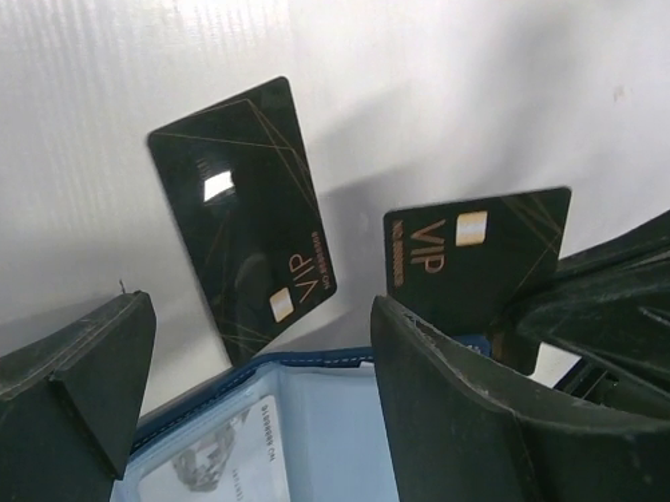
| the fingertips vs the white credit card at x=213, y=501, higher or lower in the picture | higher |
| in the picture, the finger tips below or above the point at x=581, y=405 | above |
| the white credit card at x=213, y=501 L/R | left |
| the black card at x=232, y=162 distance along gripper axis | 4 cm |
